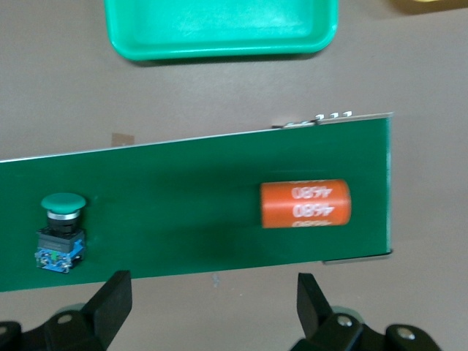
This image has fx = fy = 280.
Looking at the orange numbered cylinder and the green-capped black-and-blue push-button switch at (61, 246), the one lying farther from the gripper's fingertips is the green-capped black-and-blue push-button switch.
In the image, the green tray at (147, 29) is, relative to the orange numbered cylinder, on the left.
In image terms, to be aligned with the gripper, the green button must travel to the right.
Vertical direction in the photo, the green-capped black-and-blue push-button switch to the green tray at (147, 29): up.
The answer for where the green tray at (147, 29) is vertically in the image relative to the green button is up.
